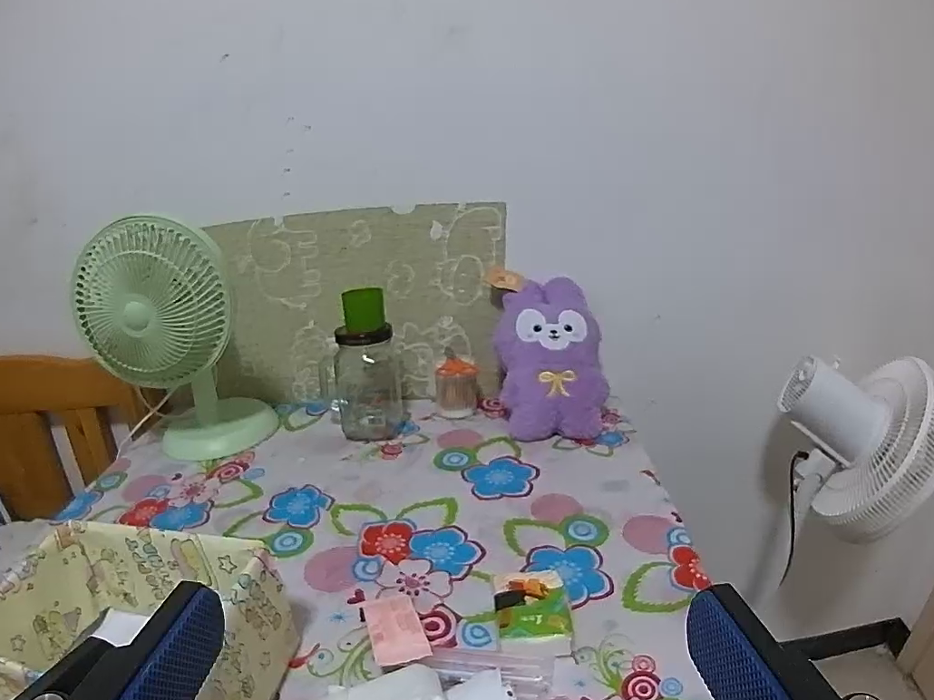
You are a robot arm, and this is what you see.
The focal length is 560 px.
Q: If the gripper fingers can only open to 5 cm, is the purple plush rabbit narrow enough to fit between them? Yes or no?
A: No
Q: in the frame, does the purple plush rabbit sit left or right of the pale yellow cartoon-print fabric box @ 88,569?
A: Right
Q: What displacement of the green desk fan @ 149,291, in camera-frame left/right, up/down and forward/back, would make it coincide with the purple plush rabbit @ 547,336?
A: Right 45.1 cm, down 3.8 cm, forward 14.0 cm
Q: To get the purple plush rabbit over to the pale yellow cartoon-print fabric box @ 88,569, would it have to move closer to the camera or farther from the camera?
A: Closer
